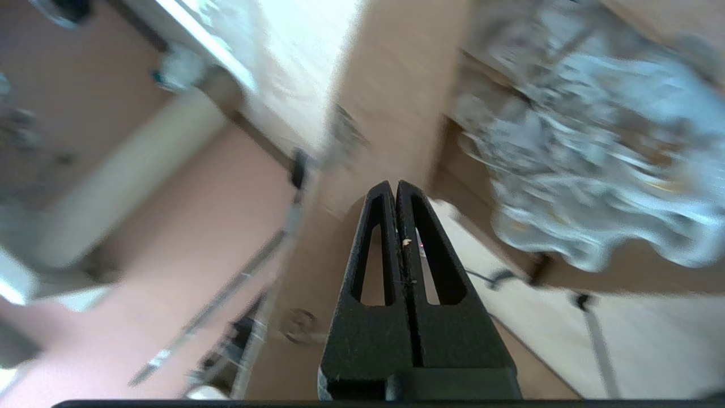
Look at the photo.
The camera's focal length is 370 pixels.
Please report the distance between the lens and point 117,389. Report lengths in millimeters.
Approximately 1217 mm.
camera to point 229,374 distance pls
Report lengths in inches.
Depth: 41.0 in.
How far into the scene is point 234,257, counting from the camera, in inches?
I'd say 53.9 in.
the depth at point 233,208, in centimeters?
Approximately 140.1 cm.
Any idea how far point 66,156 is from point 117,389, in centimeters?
Best guess: 84.1 cm.
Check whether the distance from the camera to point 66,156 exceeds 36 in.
Yes
